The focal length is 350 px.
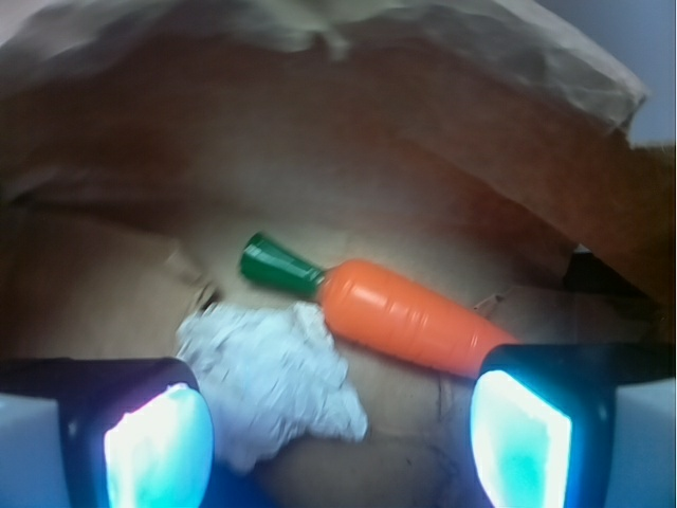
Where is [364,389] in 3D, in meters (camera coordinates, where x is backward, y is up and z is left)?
(-0.134, -0.050, -0.016)

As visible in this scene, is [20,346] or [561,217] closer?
[561,217]

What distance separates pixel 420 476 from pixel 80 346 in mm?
140

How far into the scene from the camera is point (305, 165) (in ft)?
0.443

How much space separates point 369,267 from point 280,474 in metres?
0.083

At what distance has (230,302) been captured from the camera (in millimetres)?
139

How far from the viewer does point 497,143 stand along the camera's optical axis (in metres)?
0.080

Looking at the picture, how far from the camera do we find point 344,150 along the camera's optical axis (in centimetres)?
12.4

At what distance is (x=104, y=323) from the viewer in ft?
0.443

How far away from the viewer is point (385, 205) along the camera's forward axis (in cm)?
14.3

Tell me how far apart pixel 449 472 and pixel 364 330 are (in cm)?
6.5

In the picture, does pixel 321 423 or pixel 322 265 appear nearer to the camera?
pixel 321 423

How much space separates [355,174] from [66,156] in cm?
10.8

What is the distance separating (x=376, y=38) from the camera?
6.9cm

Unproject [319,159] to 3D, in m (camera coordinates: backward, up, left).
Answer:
(-0.132, 0.038, 0.001)

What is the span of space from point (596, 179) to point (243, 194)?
11.8cm

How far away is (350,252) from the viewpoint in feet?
0.475

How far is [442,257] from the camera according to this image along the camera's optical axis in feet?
0.471

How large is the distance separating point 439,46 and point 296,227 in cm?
9.3

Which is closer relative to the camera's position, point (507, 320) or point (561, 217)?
point (561, 217)

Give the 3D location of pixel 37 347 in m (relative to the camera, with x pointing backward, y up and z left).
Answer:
(-0.132, -0.036, 0.115)
